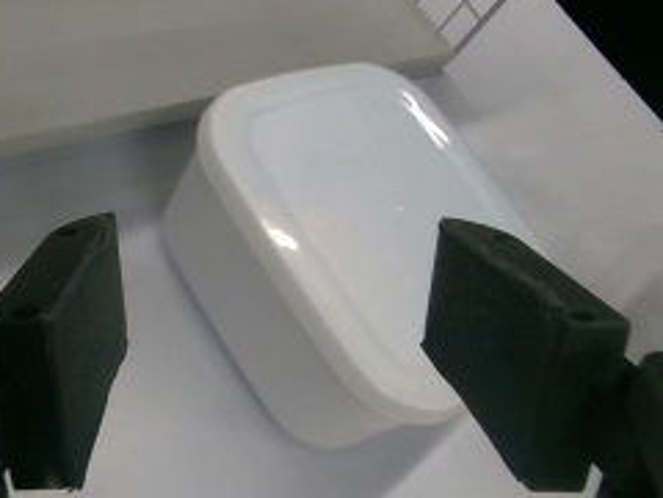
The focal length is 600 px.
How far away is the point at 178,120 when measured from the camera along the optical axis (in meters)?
0.259

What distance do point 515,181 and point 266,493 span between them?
0.854 feet

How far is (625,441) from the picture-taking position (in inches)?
3.09

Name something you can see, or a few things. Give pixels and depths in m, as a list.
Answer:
- container (335, 236): 0.187 m

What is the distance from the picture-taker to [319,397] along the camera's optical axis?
0.609 feet

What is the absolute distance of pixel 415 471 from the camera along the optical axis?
0.237 m

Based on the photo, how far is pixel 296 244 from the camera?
0.577 feet

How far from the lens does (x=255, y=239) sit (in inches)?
6.93

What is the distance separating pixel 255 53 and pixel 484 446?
20.9 centimetres

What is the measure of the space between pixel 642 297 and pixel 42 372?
39.6 centimetres

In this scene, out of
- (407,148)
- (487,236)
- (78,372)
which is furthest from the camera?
(407,148)

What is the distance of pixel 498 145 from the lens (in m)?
0.398

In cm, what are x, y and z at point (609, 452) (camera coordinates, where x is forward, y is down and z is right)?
(8.2, 2.6, 3.5)

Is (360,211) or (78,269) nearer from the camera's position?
(78,269)

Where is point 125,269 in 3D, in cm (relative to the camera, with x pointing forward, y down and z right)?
(21.2, 0.7, -7.6)

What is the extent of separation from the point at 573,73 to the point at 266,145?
0.396m

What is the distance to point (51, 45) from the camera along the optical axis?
231 mm

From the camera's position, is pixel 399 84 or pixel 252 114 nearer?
pixel 252 114
